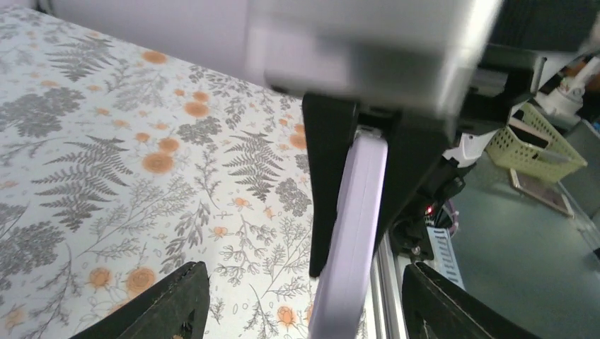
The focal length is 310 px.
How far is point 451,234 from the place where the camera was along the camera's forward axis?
536 millimetres

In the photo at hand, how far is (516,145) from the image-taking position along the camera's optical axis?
2.369 feet

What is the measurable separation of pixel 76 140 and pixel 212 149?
18.3cm

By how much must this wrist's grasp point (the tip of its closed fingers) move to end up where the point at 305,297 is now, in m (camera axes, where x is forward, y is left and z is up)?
(0.279, -0.003, -0.124)

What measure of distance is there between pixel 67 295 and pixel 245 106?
407mm

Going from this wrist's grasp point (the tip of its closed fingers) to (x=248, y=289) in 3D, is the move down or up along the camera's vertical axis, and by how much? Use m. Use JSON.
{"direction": "down", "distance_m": 0.108}

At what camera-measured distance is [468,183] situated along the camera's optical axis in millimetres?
674

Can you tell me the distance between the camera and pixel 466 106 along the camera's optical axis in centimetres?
12.5

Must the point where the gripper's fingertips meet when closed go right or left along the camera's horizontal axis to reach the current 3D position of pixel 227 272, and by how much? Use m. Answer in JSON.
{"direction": "left", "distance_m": 0.090}

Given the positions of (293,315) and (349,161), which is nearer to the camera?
(349,161)

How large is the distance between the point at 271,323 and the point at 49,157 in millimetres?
348

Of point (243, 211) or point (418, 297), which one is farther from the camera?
point (243, 211)

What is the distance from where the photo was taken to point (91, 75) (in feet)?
1.693

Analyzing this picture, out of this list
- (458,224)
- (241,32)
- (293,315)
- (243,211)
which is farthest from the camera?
(241,32)

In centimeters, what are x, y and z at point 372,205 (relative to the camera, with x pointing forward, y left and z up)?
(9.3, -2.2, -1.1)

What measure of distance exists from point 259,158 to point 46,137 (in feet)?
0.964

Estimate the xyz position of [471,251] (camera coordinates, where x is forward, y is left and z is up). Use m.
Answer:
(0.528, -0.296, -0.143)

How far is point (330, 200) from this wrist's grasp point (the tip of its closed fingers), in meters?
0.034

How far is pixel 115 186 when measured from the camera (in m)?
0.392

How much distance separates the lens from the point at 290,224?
0.443 meters

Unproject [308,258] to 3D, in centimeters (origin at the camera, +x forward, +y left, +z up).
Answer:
(41.4, -1.0, -12.1)

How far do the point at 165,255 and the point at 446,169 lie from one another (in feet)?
1.217

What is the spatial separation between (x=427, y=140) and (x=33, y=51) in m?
0.665

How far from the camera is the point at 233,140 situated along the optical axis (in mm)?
523

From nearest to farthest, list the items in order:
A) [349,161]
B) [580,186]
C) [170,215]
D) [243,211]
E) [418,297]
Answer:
[418,297], [349,161], [170,215], [243,211], [580,186]

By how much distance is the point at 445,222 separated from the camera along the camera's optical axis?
54.9cm

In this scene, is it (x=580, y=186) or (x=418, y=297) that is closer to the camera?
(x=418, y=297)
